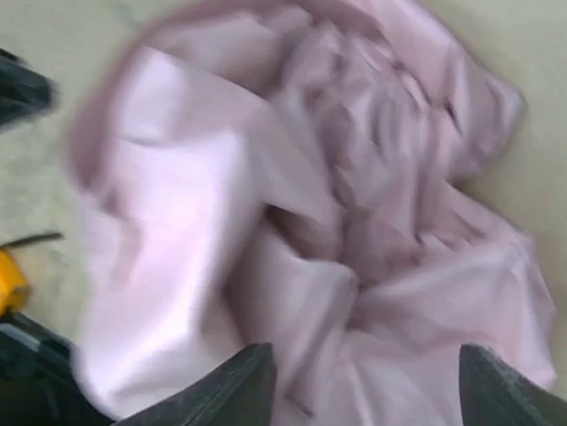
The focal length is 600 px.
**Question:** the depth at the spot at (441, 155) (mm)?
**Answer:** 265mm

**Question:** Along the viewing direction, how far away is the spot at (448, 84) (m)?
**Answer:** 0.267m

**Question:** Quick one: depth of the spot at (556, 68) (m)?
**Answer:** 0.259m

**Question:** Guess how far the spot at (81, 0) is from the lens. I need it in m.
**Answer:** 0.487m

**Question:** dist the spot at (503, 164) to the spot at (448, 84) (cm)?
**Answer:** 4.8cm

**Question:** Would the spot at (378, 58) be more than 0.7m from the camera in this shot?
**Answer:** no

